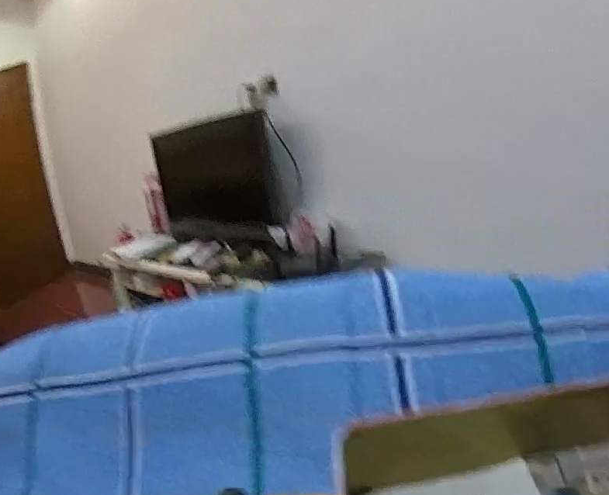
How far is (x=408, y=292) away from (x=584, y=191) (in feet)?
3.370

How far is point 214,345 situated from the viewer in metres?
0.263

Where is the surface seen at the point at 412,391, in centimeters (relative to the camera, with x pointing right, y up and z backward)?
(5.4, -7.2, -22.5)

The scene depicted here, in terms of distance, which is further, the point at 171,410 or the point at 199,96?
the point at 199,96

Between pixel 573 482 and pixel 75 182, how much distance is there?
3.944 m

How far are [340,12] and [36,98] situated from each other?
344.7 cm

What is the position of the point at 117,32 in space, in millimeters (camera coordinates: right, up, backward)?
(-1131, 1321, -2463)

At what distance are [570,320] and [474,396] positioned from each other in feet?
0.235

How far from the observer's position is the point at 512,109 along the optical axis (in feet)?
3.722

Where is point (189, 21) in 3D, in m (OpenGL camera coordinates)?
(-0.556, 1.057, -1.971)

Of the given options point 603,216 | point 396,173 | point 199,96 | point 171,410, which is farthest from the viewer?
point 199,96

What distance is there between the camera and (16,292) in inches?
145.96

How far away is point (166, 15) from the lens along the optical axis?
2083 millimetres

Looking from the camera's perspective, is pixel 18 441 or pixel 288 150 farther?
pixel 288 150

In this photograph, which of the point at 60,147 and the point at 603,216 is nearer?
the point at 603,216

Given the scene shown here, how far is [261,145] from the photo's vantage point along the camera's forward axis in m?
1.639

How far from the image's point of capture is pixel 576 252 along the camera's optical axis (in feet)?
3.618

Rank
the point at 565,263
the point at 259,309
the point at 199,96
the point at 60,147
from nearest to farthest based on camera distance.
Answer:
the point at 259,309, the point at 565,263, the point at 199,96, the point at 60,147

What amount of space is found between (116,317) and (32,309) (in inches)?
148.89

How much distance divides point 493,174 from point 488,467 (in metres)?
1.161

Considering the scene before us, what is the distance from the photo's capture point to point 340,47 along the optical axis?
146.9 centimetres

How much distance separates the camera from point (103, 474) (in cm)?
23.1

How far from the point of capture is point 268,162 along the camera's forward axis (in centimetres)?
166.8
